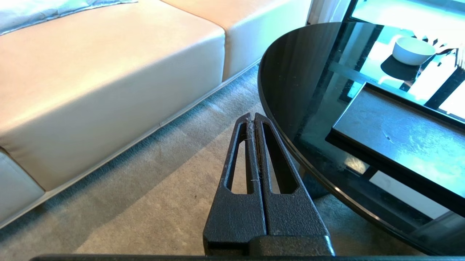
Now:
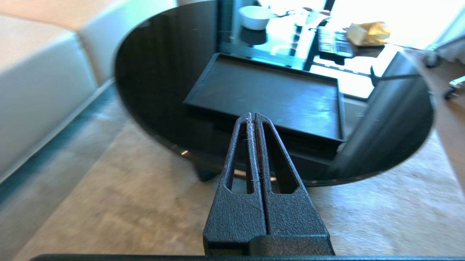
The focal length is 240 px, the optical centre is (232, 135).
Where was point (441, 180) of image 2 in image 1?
out of view
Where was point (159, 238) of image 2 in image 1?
out of view
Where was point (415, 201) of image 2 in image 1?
hidden
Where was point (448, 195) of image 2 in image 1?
out of view
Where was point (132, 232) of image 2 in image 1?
out of view
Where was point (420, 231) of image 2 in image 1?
out of view
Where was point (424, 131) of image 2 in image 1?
out of view
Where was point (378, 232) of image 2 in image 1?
out of view
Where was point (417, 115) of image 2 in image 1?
out of view
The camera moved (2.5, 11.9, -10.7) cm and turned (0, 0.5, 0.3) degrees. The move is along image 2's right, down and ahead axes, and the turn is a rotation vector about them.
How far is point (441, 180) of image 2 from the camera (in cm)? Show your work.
Same point in image 1: out of view, so can't triangulate
Depth by eye ≈ 99.8 cm
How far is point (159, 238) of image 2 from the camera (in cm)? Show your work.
Same point in image 1: out of view, so can't triangulate
Depth by eye ≈ 76.5 cm
